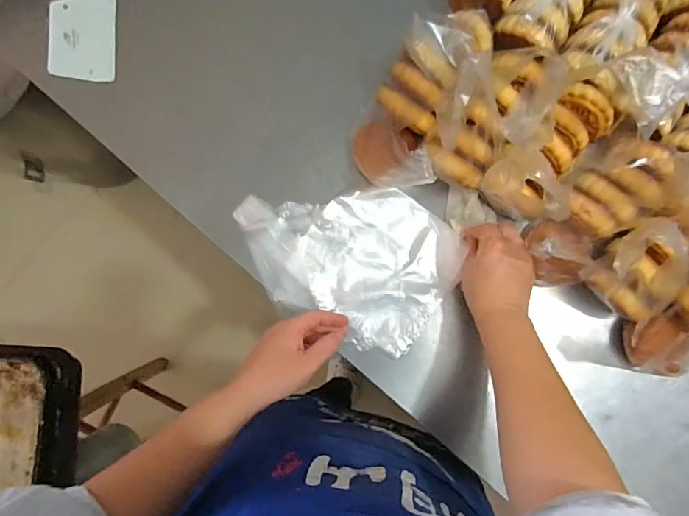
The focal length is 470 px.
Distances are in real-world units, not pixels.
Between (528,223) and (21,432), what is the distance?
744 mm

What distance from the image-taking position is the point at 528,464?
381 mm

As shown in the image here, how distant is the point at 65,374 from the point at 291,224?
38.6 cm

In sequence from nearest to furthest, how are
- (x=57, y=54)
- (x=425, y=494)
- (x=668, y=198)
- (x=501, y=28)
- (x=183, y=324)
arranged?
(x=425, y=494) < (x=668, y=198) < (x=501, y=28) < (x=57, y=54) < (x=183, y=324)

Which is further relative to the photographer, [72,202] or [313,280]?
[72,202]

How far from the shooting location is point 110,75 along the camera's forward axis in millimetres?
652

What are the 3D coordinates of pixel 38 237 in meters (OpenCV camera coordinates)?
(-0.962, -0.064, 1.486)

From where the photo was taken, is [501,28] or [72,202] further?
[72,202]

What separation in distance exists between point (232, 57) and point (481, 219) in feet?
1.36

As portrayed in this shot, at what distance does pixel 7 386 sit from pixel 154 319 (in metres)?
0.76

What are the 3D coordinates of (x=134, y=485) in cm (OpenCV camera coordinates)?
(-17.0, 18.5, 37.9)

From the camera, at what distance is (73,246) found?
147.4 cm

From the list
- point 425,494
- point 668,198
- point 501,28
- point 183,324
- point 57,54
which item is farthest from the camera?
point 183,324

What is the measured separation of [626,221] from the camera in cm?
50.5

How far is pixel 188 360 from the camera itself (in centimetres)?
141.5

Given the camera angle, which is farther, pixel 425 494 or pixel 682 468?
pixel 682 468

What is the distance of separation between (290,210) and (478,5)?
1.107ft

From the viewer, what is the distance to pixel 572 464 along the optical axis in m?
0.37

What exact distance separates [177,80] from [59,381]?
446mm

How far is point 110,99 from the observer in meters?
0.65

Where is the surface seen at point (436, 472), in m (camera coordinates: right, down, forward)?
(0.095, 0.223, 0.480)

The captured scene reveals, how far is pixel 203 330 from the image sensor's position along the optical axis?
1430 mm

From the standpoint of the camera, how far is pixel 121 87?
65.0 centimetres
